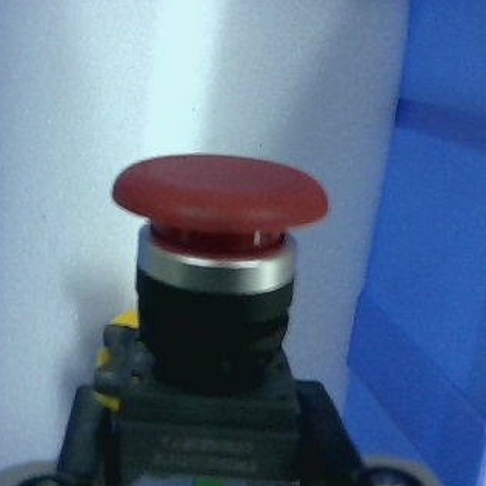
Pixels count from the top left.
**How far off is the red mushroom-capped push button at column 211, row 203 from whoever took this picture, in inches? Answer in JSON.**
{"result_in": 5.1}

**What's your best estimate of how long the red mushroom-capped push button at column 211, row 203 is, in inches? Answer in JSON.**
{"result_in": 1.5}

